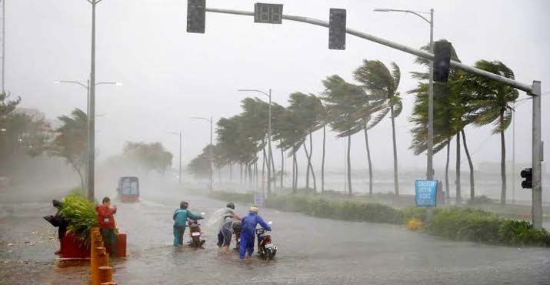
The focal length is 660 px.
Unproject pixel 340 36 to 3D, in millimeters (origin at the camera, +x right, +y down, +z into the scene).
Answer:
(1634, -2644, 16391)

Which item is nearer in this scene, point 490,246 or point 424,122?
point 490,246

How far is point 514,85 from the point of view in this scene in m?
19.8

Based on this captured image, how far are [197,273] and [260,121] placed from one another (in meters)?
62.8

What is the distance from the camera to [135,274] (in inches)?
576

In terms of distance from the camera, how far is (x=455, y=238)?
23500mm

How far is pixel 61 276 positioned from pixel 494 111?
2928 centimetres

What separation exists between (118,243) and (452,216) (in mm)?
12905

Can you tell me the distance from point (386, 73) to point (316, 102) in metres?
16.5

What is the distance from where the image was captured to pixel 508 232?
21.3 m

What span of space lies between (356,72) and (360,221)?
1754cm

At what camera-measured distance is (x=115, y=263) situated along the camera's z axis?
16688mm

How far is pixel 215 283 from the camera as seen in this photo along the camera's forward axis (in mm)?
13375

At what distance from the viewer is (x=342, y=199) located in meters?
55.4

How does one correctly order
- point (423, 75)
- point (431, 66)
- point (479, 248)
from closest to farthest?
point (479, 248), point (431, 66), point (423, 75)

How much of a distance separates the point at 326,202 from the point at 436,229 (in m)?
14.6

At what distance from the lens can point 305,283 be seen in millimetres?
13266

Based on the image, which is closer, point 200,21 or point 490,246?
point 200,21

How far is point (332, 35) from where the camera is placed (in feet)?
53.8

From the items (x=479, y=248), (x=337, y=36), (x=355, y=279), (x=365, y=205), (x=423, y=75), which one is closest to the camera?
(x=355, y=279)

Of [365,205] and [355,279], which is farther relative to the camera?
[365,205]

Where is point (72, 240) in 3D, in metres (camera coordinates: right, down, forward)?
(-5.31, 2.58, 17.22)

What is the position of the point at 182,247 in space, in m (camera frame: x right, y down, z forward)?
(-2.90, 3.30, 20.61)
